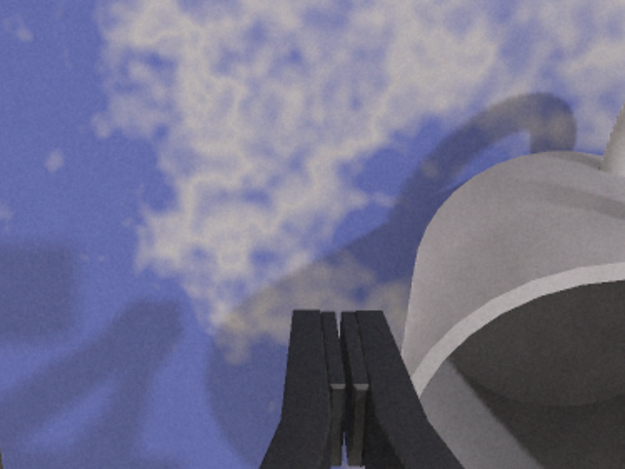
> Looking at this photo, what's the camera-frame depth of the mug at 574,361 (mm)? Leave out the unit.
221
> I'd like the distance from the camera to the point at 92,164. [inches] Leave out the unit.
9.3
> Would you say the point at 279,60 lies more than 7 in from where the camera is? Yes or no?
Yes
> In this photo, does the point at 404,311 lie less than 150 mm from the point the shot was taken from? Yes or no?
No
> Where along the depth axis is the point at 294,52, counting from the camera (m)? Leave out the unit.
0.214
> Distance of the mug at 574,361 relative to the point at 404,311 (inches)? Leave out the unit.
2.1
